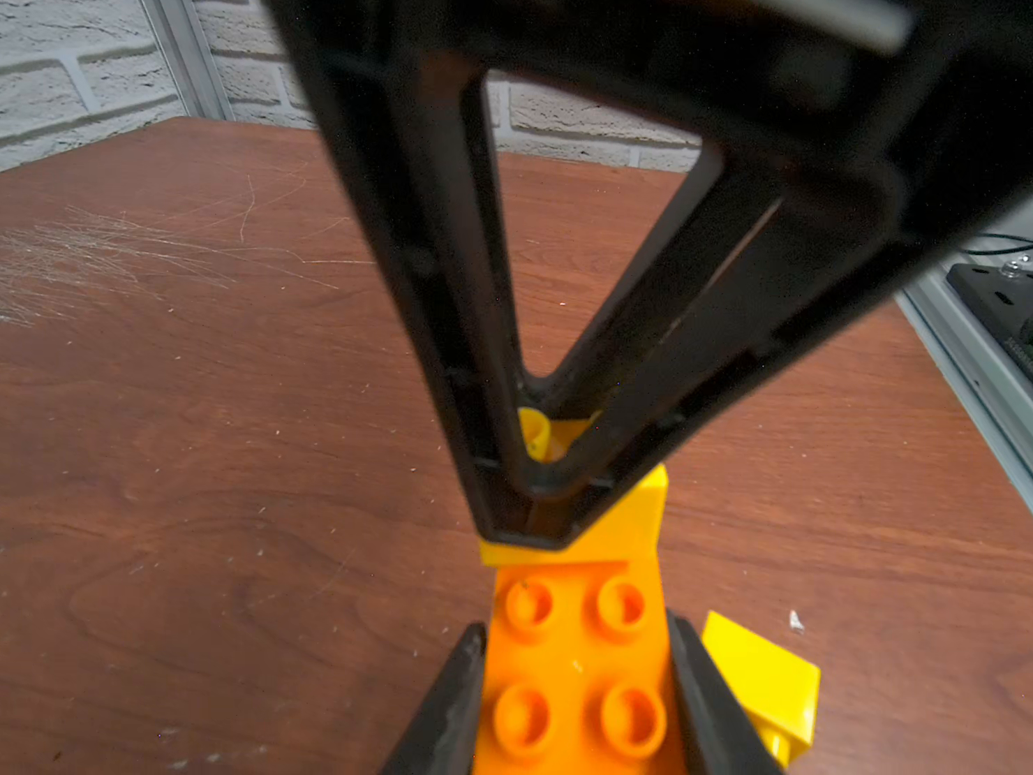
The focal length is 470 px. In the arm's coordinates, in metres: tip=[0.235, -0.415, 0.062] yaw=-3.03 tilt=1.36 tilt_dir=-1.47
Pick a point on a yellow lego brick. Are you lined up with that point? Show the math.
Yellow lego brick: at (769, 677)
Going straight down, the gripper lands at: (580, 635)
Gap right in the picture ≈ 0.049 m
Gap up in the picture ≈ 0.005 m (as if seen from straight overhead; perspective puts the point's pixel below the landing spot)
Picture right, in the arm's axes = (cos(yaw), sin(yaw)) = (cos(-3.03), sin(-3.03)) = (-0.994, -0.111)
Picture up, in the arm's axes = (-sin(yaw), cos(yaw)) = (0.111, -0.994)
Move = gap right × picture right + gap up × picture up = 0.049 × (-0.994, -0.111) + 0.005 × (0.111, -0.994) = (-0.048, -0.010) m
Goal = tip + move = (0.235, -0.415) + (-0.048, -0.010) = (0.187, -0.425) m
Length of the move = √((-0.048)² + (-0.010)²) = 0.049 m
Lined up (within 0.02 m)? 0.049 ≥ 0.02, so no
